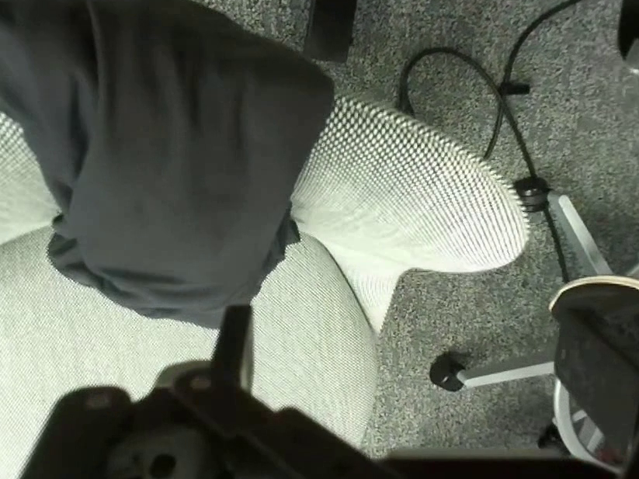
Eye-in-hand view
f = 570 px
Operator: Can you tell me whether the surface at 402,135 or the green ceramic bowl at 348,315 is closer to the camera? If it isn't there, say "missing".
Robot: missing
Operator: Range to the surface at 191,438? Round it.
Robot: roughly 11 cm
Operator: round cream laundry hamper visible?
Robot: no
Operator: black cloth visible?
Robot: yes
Operator: How far from the camera would you say the surface at 629,151 is? Round it.
Robot: roughly 133 cm
